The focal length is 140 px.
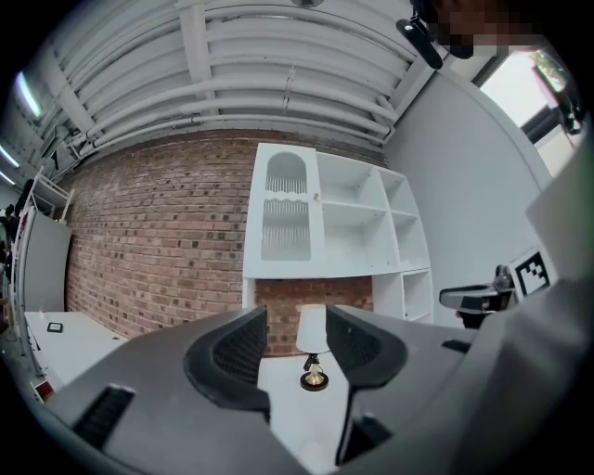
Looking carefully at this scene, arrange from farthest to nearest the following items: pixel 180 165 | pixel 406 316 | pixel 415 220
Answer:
pixel 180 165
pixel 415 220
pixel 406 316

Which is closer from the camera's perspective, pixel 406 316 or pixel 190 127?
pixel 406 316

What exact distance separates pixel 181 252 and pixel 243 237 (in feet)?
1.362

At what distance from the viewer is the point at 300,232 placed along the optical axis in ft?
1.780

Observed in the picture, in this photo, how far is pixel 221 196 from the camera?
2.873 feet

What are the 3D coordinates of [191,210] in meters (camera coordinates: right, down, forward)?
(-0.708, -0.170, 0.811)

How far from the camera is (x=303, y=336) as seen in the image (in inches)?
19.56

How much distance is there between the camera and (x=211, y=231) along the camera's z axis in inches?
31.41

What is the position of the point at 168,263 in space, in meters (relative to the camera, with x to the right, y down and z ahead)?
(-0.802, 0.174, 0.689)

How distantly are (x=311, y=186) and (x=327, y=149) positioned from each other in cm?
87.5

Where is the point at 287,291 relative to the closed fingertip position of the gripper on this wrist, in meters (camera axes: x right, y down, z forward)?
(-0.064, 0.273, 0.665)

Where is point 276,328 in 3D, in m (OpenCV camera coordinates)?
(-0.117, 0.529, 0.703)

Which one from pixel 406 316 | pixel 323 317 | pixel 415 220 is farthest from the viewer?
pixel 415 220

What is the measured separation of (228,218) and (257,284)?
0.448 meters

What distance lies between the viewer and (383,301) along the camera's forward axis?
2.219 ft

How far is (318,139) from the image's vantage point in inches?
48.86

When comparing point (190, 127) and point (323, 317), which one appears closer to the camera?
point (323, 317)

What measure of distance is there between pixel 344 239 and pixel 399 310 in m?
0.505

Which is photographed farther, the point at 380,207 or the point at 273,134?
the point at 273,134

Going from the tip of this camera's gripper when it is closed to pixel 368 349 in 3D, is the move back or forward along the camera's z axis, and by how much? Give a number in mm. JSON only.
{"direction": "back", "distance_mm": 57}

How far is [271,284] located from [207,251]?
1.417 feet

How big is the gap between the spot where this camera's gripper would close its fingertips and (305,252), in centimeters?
41.3

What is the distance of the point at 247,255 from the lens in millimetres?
478

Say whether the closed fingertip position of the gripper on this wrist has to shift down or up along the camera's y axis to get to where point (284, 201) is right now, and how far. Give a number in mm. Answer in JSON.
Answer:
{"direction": "up", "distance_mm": 192}

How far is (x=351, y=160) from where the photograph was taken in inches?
29.85

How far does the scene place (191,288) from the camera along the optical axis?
26.78 inches

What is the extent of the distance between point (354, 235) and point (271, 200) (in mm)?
596
